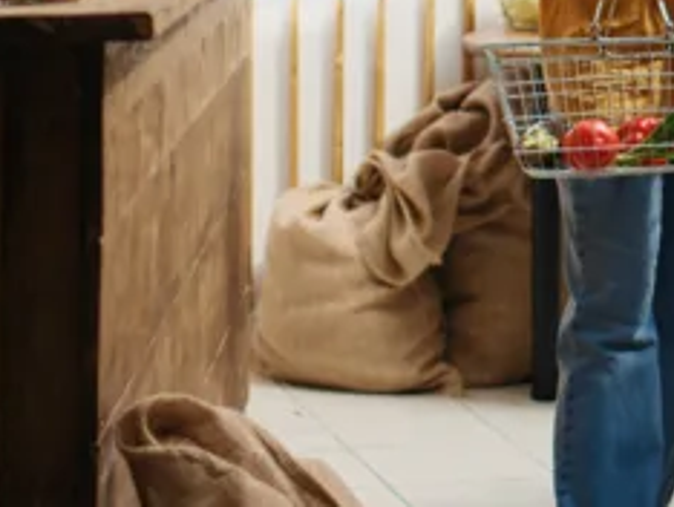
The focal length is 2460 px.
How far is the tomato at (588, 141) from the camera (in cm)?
335.0
